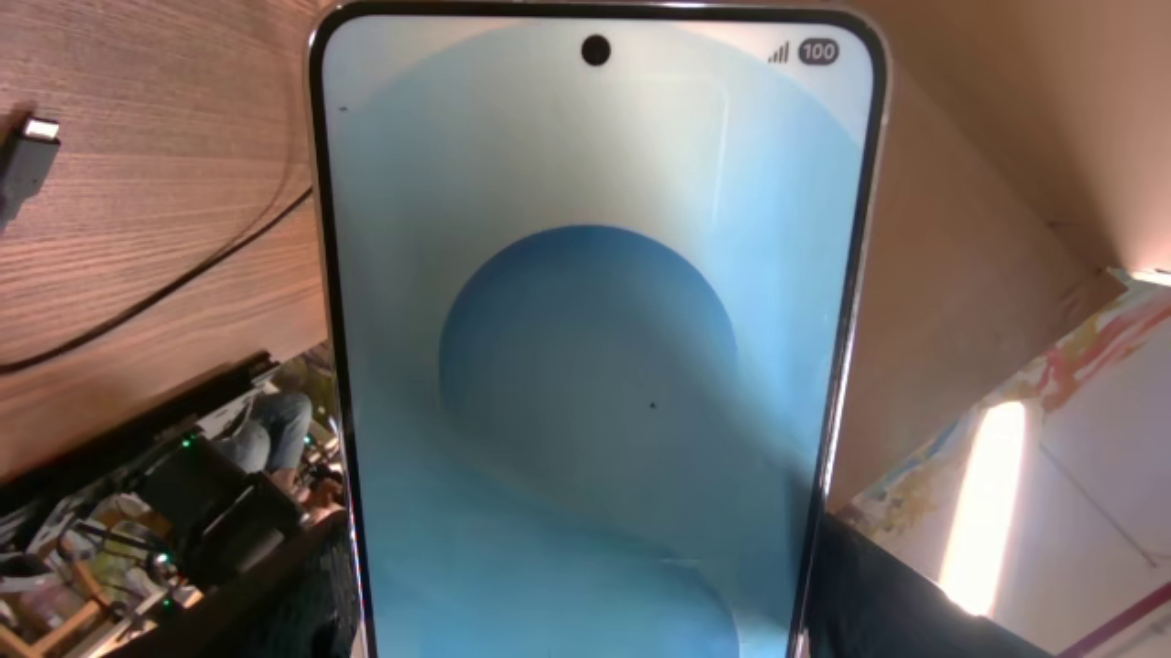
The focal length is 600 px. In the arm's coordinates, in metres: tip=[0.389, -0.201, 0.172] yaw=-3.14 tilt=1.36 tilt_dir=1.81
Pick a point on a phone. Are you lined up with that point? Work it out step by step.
Phone: pixel (595, 161)
Spot straight below the gripper: (580, 540)
Gap right in the picture ≈ 0.044 m
Gap up in the picture ≈ 0.012 m
Picture right, in the arm's axes = (cos(yaw), sin(yaw)) = (cos(-3.14), sin(-3.14)) = (-1.000, -0.002)
Picture up, in the arm's axes = (-sin(yaw), cos(yaw)) = (0.002, -1.000)
Move = gap right · picture right + gap up · picture up = 0.044 · (-1.000, -0.002) + 0.012 · (0.002, -1.000) = (-0.044, -0.012) m
Target = tip + move = (0.389, -0.201) + (-0.044, -0.012) = (0.345, -0.213) m
Length of the move = √((-0.044)² + (-0.012)²) = 0.046 m
Lined up (within 0.02 m)? 0.046 ≥ 0.02, so no
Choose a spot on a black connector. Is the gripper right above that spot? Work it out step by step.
Black connector: pixel (30, 145)
Spot straight below the gripper: (580, 540)
Gap right in the picture ≈ -0.064 m
Gap up in the picture ≈ -0.111 m (measured in the arm's xy plane; from this camera angle, the point appears above the landing spot)
Picture right, in the arm's axes = (cos(yaw), sin(yaw)) = (cos(-3.14), sin(-3.14)) = (-1.000, -0.002)
Picture up, in the arm's axes = (-sin(yaw), cos(yaw)) = (0.002, -1.000)
Move = gap right · picture right + gap up · picture up = -0.064 · (-1.000, -0.002) + (-0.111) · (0.002, -1.000) = (0.064, 0.111) m
Target = tip + move = (0.389, -0.201) + (0.064, 0.111) = (0.453, -0.090) m
Length of the move = √(0.064² + 0.111²) = 0.128 m
Lined up (within 0.02 m)? 0.128 ≥ 0.02, so no
